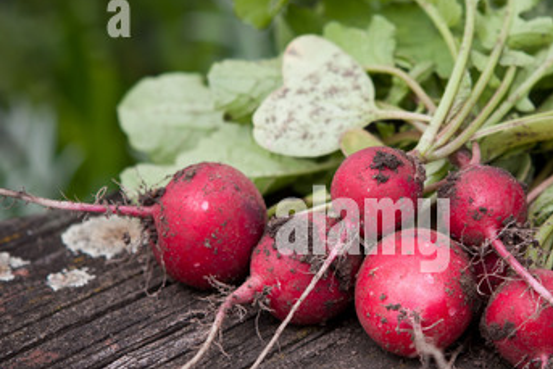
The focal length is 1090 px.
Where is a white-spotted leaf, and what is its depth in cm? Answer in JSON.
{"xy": [315, 100], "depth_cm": 29.7}
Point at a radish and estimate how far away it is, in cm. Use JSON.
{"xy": [487, 226], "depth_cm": 26.2}
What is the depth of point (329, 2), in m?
0.349
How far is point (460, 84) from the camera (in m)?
0.292
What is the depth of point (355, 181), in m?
0.261
